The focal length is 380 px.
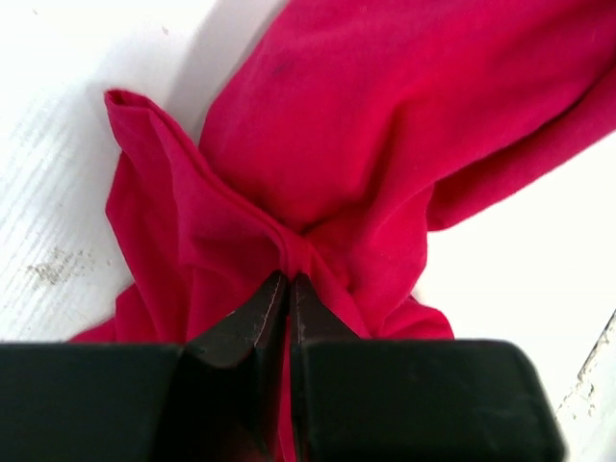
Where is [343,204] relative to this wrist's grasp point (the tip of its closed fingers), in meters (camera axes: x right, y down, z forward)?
(0.021, -0.030, 0.002)

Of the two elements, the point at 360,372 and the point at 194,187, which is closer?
the point at 360,372

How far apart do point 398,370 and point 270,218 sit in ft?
0.355

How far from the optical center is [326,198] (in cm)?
14.8

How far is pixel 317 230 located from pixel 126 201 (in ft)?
0.261

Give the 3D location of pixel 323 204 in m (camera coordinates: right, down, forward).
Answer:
(0.008, -0.013, 0.150)

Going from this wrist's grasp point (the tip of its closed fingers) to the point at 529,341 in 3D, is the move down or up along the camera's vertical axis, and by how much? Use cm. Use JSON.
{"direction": "down", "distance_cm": 7.2}

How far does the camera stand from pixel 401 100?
136 millimetres

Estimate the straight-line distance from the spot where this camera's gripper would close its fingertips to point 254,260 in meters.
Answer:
0.016

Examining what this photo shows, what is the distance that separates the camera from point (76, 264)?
15.3 cm

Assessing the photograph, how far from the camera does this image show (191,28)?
15.2cm

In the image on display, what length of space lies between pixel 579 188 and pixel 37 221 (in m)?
0.358

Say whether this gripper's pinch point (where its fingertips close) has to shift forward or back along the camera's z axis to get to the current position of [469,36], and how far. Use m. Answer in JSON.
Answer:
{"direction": "back", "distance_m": 0.022}

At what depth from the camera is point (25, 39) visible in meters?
0.130

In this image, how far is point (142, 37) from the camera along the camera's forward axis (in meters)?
0.145

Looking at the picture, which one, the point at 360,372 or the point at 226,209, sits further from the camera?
the point at 226,209

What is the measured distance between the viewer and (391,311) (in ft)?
0.596

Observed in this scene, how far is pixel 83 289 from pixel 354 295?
0.116 m

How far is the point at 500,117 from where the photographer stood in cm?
13.3

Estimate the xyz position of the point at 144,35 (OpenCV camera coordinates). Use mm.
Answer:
(-62, -79, 145)

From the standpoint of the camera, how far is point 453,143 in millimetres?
137

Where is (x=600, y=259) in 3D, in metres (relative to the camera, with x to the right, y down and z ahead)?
(0.267, 0.020, 0.335)

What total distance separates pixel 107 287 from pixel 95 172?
49mm

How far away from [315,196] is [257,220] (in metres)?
0.026
